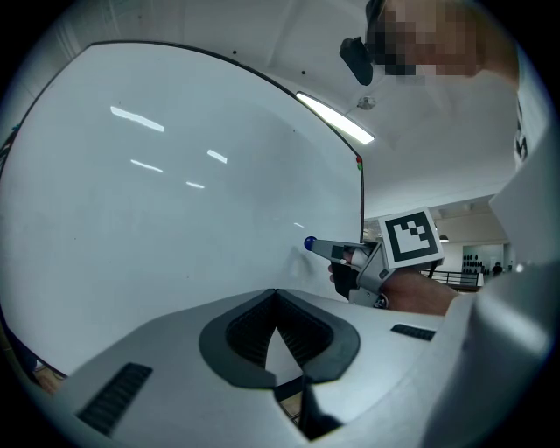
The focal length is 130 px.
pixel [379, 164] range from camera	95 in
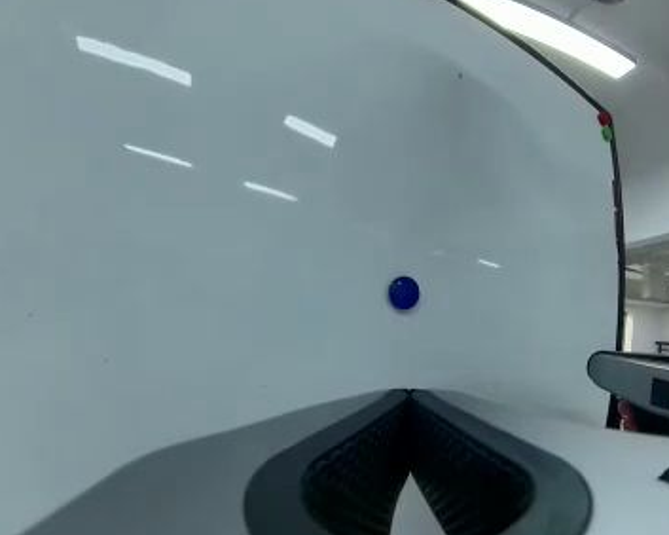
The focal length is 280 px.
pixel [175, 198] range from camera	9 in
